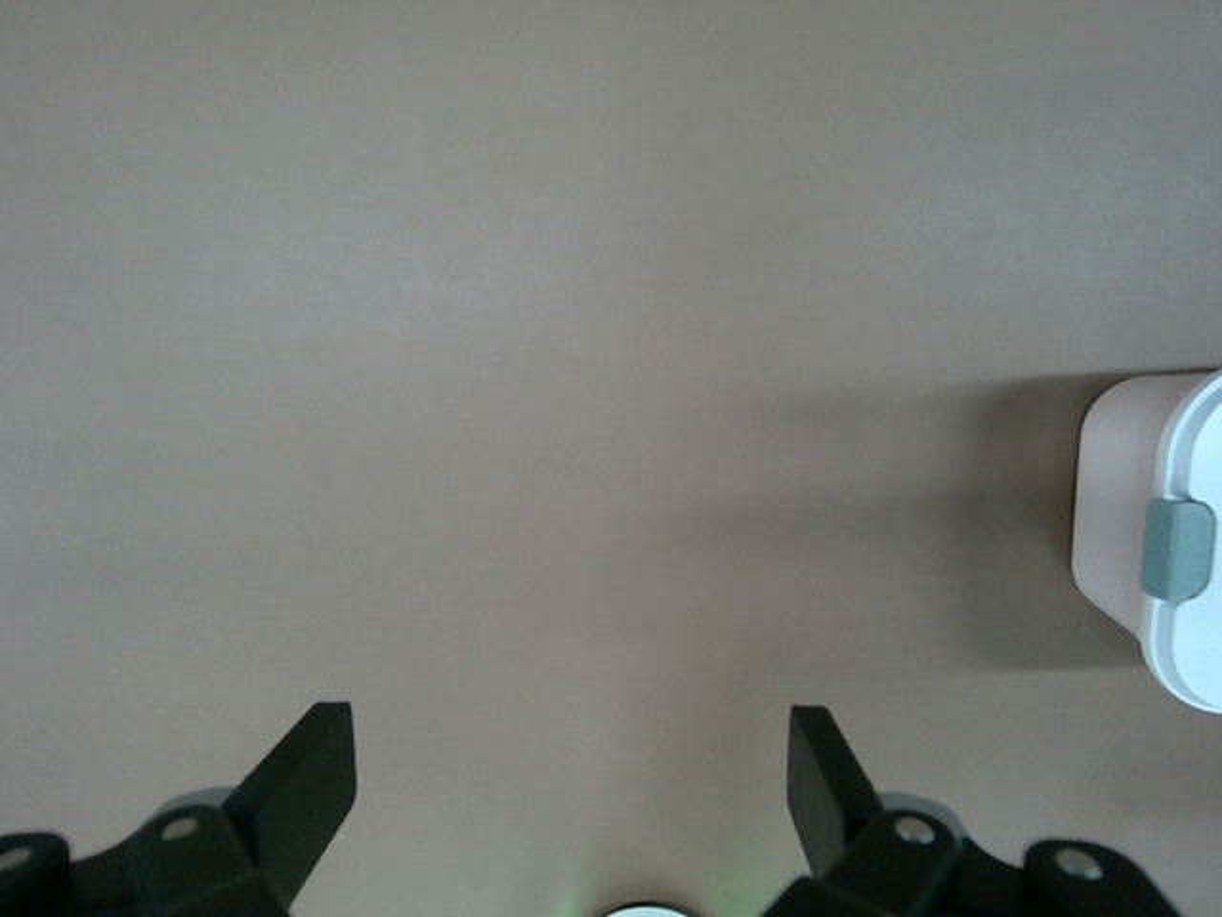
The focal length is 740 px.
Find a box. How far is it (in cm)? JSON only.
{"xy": [1184, 480], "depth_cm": 46.2}
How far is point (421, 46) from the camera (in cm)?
55.7
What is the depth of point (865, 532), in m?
0.631
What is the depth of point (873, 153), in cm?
56.7
